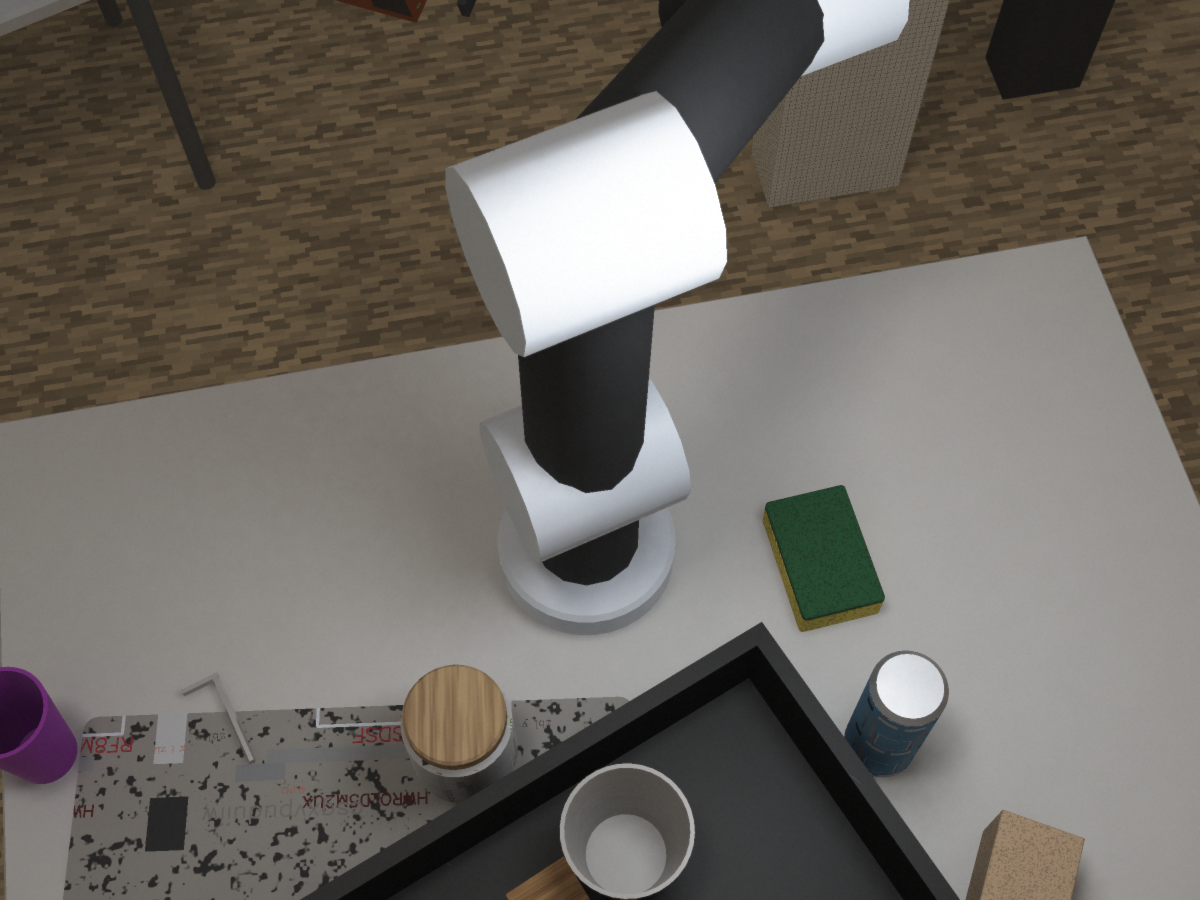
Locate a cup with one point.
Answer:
(22, 721)

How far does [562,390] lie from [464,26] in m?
1.73

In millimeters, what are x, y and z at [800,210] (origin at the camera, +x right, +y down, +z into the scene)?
(304, -363, 2310)

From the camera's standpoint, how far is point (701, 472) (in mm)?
1245

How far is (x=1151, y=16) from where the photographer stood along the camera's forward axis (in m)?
2.48

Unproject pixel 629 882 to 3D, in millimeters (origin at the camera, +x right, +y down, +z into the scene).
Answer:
(21, 308, 1086)

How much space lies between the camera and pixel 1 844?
187.6 cm

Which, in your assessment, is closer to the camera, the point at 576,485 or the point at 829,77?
the point at 576,485

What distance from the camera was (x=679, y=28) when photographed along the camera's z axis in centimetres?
86.0

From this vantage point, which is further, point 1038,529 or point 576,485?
point 1038,529

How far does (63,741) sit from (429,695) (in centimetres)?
27.5

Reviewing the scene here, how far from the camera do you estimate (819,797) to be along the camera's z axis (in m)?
1.12

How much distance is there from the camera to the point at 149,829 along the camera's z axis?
111.2 centimetres

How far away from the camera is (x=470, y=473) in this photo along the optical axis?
1.25m

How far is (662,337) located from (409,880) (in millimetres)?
497

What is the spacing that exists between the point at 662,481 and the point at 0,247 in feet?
5.25

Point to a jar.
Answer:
[458, 732]

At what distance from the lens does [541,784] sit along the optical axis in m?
1.07

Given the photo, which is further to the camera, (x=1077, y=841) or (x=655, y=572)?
(x=655, y=572)
